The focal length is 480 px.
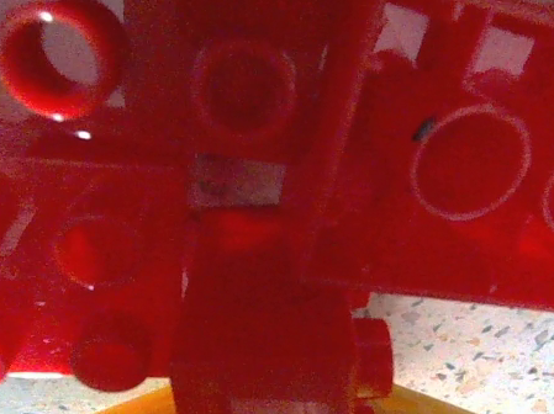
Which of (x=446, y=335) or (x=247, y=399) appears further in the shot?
(x=446, y=335)

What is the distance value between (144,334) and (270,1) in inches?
1.53

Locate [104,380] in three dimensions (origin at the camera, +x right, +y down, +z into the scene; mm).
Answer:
(-20, 20, 55)

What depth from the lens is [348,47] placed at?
0.138 ft

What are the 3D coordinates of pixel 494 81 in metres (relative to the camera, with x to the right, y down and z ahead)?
(0.024, -0.014, 0.052)

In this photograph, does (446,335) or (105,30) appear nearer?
(105,30)

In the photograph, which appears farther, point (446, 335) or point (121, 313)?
point (446, 335)

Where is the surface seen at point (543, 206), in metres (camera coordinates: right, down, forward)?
(0.029, 0.000, 0.051)

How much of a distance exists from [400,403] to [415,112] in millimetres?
51

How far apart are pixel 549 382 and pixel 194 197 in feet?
0.284

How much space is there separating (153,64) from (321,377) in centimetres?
3.5

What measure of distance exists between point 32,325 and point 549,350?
95mm

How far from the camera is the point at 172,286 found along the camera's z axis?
0.184ft

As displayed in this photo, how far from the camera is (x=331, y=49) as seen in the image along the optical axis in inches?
1.81

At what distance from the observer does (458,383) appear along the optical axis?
0.322 ft

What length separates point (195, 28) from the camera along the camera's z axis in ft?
0.150

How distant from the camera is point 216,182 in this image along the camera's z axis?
71mm

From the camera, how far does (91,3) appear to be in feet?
0.143

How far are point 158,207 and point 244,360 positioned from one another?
0.018 meters

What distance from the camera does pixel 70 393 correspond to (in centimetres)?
9.1

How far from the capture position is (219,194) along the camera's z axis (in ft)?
0.235
